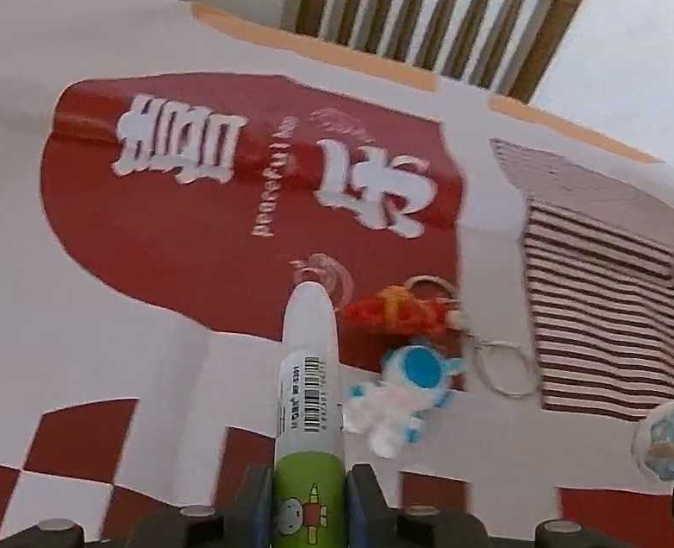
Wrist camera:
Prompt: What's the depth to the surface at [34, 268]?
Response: 0.244 meters

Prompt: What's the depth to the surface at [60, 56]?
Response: 0.354 meters

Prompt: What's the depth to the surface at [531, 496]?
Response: 0.231 meters

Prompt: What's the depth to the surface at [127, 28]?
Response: 0.403 meters

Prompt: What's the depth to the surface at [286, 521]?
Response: 0.127 meters

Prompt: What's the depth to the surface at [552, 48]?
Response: 1.013 meters

